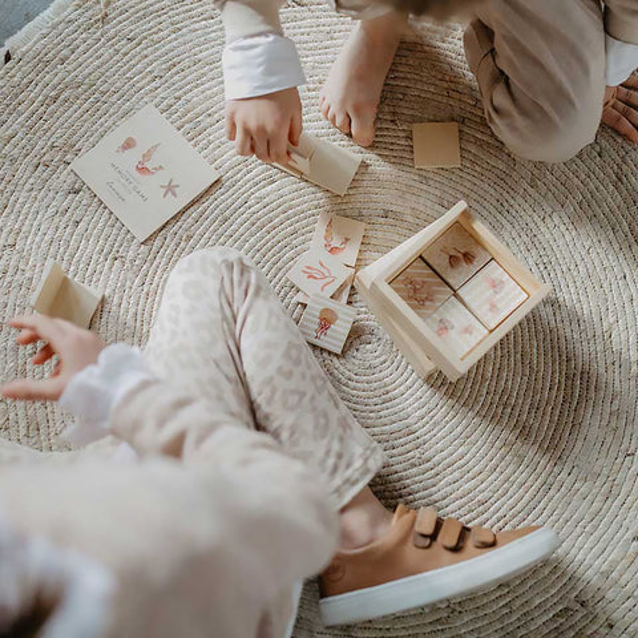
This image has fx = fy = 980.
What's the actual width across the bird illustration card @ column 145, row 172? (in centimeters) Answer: about 12.1 centimeters
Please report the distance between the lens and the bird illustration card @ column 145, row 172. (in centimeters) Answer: about 91.2 centimeters
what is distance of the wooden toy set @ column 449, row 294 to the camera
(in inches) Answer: about 31.9 inches
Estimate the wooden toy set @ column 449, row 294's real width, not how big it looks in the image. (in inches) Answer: about 4.8 inches
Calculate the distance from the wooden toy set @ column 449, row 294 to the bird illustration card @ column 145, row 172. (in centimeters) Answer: about 31.0 centimeters
